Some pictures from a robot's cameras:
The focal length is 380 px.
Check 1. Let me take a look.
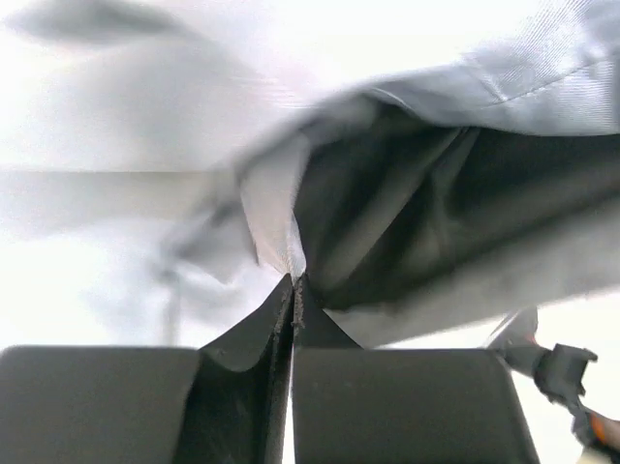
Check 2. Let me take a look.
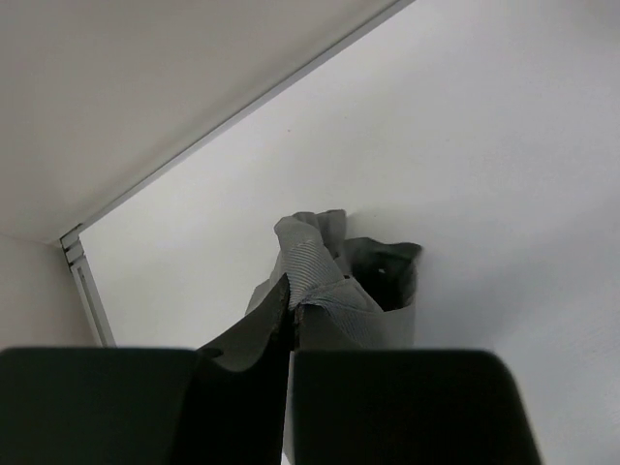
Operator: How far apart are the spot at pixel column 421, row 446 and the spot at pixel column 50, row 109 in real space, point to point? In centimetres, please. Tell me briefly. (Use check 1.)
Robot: The distance is about 28.5 cm.
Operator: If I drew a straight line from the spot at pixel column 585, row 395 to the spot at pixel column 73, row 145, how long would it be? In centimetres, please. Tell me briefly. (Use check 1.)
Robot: Roughly 63.2 cm.
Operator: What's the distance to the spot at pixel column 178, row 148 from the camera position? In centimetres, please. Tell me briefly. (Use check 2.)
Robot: About 63.3 cm.
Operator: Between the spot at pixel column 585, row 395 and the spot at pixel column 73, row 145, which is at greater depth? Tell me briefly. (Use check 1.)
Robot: The spot at pixel column 585, row 395 is the farther one.
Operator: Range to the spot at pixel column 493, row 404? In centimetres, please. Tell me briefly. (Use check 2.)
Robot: Roughly 3.1 cm from the viewpoint.
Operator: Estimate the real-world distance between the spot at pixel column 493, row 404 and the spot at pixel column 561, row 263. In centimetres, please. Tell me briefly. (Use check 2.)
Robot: My estimate is 50.0 cm.
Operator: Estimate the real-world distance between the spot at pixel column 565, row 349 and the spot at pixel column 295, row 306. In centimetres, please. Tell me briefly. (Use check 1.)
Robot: Around 59.6 cm.
